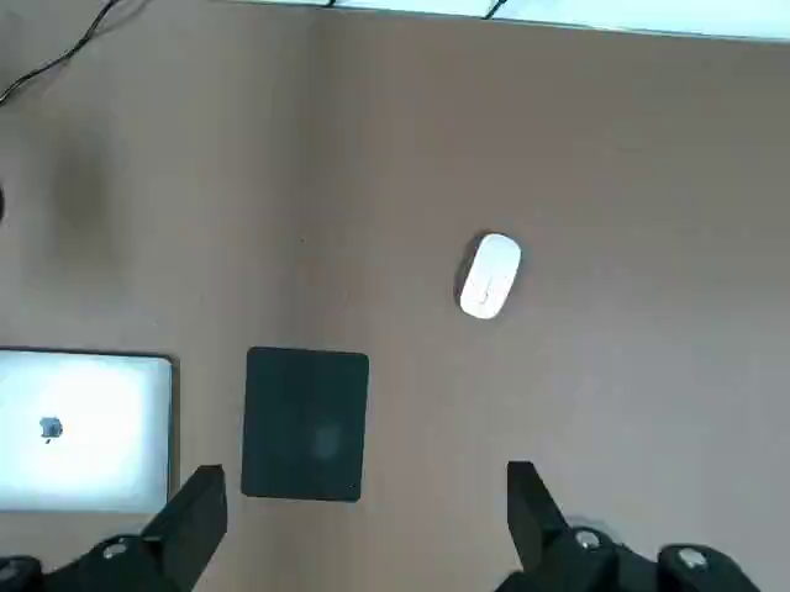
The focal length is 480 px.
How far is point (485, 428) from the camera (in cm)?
65.5
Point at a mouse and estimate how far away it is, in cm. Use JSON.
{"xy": [495, 264], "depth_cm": 62.1}
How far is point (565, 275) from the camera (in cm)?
64.5
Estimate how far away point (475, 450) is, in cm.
65.6
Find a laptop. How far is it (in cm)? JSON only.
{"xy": [83, 416], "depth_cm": 63.1}
